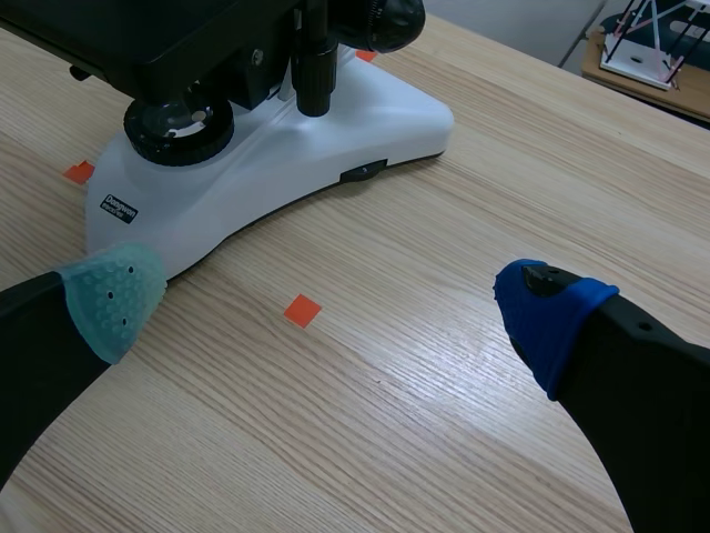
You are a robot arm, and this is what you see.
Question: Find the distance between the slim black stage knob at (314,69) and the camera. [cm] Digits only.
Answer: 24.7

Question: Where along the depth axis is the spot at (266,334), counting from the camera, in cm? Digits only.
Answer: 28.9

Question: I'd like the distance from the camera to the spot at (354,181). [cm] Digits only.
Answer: 34.9

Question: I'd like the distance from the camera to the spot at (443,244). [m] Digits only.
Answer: 0.339

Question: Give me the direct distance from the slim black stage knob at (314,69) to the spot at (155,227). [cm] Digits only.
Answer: 13.1

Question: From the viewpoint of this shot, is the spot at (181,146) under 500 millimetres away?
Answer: Yes

